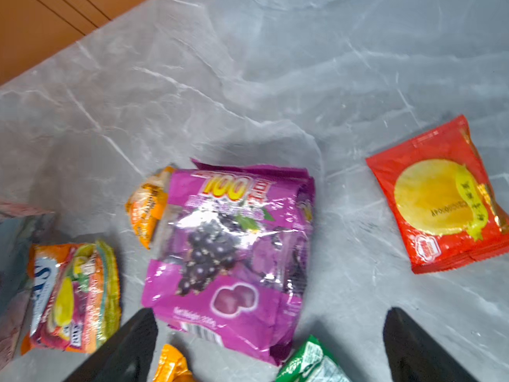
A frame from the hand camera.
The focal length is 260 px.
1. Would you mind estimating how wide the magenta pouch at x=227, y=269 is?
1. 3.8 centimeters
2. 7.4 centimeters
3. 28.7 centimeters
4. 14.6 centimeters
4
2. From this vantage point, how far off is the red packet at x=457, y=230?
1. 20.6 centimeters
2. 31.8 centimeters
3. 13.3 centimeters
1
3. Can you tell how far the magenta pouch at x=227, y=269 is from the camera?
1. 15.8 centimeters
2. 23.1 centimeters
2
